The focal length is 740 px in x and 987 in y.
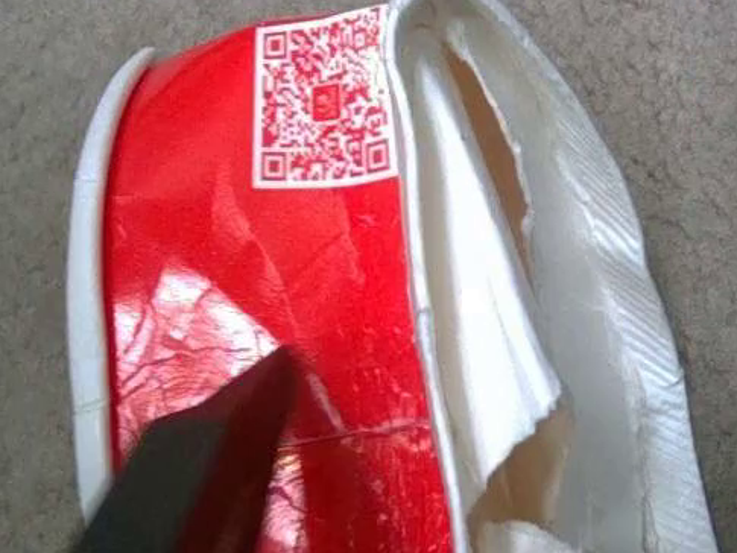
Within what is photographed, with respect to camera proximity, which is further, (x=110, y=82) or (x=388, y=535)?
(x=110, y=82)

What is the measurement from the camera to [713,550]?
0.393 feet

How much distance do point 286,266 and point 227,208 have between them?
0.013 m

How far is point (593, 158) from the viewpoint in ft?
0.461

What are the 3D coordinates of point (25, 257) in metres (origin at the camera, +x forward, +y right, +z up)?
(0.163, -0.070, 0.002)

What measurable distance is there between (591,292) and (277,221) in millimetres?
58

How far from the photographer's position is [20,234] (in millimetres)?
164

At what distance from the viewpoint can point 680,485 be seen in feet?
0.410

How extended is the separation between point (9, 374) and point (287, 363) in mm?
68

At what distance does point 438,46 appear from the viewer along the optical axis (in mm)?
137

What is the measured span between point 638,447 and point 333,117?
0.230 feet

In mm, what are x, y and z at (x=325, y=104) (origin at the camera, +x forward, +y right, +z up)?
(131, -7, 22)

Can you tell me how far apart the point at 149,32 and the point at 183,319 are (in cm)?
6.0

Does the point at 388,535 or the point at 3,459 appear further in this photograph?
the point at 3,459

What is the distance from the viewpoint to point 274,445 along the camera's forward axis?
0.390 feet

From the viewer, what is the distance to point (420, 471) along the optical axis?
0.114 meters

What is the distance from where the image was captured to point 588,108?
14.4cm

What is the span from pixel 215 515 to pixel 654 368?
80 millimetres

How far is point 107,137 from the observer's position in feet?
0.478

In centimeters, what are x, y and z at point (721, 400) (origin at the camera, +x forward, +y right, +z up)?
(12.7, 6.5, -1.7)
